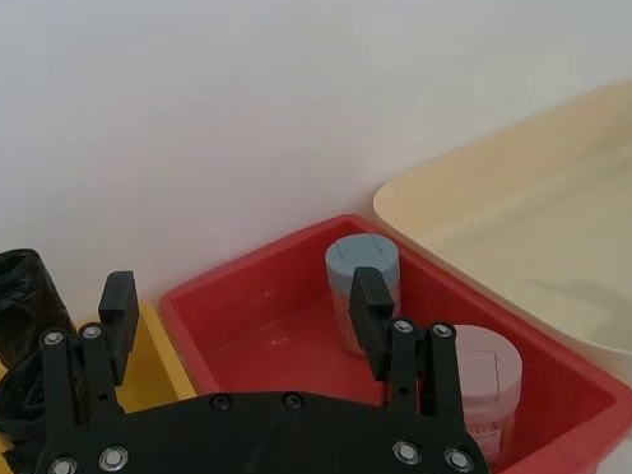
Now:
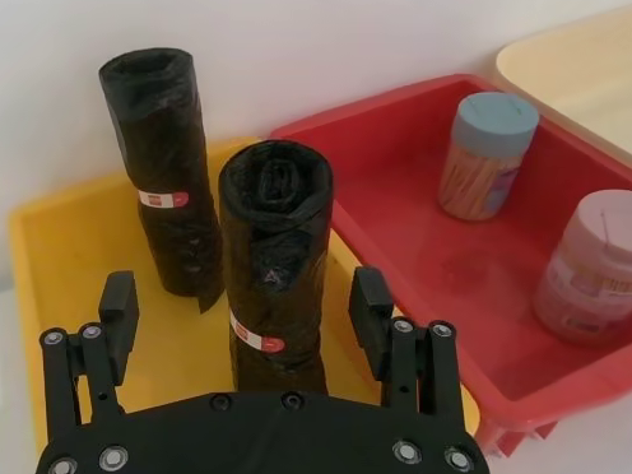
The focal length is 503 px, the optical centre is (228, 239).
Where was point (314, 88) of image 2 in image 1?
[199, 250]
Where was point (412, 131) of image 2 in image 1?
[309, 273]
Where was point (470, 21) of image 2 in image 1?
[342, 169]
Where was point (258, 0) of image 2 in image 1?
[119, 189]
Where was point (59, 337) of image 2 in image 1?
on the gripper
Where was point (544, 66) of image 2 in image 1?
[433, 194]
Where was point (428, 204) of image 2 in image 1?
[331, 344]
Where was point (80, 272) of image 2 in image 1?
out of view
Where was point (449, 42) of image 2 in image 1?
[326, 190]
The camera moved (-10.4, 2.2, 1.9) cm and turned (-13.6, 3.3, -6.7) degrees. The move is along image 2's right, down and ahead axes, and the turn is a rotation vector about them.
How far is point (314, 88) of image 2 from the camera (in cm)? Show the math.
Same point in image 1: (199, 250)
Lens distortion: small
Without the rotation = (199, 250) rotated by (13.6, -3.3, 6.7) degrees = (175, 124)
Shift in x = 175 - 314 = -139 px
Pixels from centre = 175 - 228 = -53 px
Depth = (focal length * move right - pixels from centre * move ahead) / shift = (503 * (-10.4) - (-53) * 1.9) / (-139) = (-5231.2 - (-100.7)) / (-139) = -5130.5 / (-139) = 36.9 cm
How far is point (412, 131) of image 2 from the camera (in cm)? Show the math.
Same point in image 1: (309, 273)
Lens distortion: small
Without the rotation = (309, 273) rotated by (13.6, -3.3, 6.7) degrees = (283, 161)
Shift in x = 283 - 412 = -129 px
Pixels from centre = 283 - 228 = 55 px
Depth = (focal length * move right - pixels from centre * move ahead) / shift = (503 * (-10.4) - 55 * 1.9) / (-129) = (-5231.2 - 104.5) / (-129) = -5335.7 / (-129) = 41.4 cm
